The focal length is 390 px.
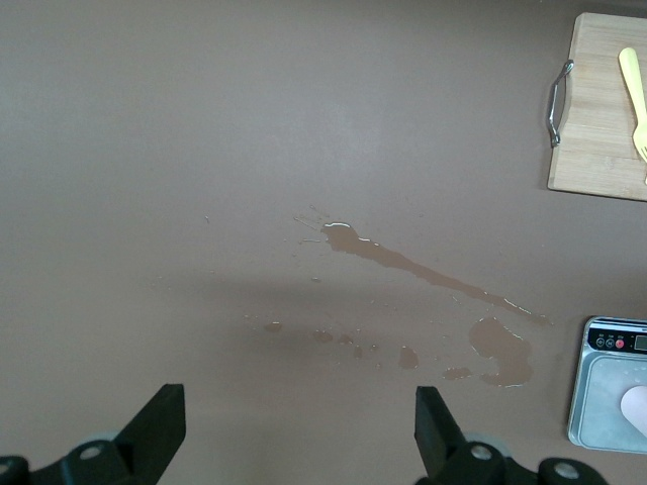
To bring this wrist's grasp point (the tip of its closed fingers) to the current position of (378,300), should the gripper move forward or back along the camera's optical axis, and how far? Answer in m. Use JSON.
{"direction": "forward", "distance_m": 0.418}

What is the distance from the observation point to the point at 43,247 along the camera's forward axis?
568 mm

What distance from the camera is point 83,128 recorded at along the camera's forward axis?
548mm

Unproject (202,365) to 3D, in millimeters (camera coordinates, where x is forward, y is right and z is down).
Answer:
(592, -188, 179)

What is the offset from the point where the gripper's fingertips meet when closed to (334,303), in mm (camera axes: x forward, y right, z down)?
(418, 21, 22)

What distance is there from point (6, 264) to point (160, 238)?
231mm

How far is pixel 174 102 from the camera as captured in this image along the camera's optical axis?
0.545m

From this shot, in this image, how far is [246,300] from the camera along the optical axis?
1.904 feet

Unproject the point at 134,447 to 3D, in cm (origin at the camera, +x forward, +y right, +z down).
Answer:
(11.4, -5.6, 5.9)

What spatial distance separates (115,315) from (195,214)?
196mm

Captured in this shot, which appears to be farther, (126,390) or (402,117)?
(126,390)

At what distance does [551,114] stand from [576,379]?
0.393 m

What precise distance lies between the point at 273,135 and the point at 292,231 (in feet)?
0.454

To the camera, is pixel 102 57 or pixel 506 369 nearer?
pixel 102 57

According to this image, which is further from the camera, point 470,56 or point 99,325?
point 99,325

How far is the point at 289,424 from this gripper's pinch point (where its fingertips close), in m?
0.491

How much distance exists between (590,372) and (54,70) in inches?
34.40

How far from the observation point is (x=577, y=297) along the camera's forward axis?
0.584 meters

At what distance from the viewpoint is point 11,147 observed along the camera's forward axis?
550 mm

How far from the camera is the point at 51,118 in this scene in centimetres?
54.6

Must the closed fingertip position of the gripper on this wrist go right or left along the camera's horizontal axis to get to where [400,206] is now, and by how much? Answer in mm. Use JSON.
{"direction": "right", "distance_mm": 117}

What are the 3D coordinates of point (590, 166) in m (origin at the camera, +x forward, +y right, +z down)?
(0.554, 0.377, -0.115)

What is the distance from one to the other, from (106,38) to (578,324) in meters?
0.797

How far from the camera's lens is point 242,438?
60.6 cm

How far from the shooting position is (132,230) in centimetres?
56.6
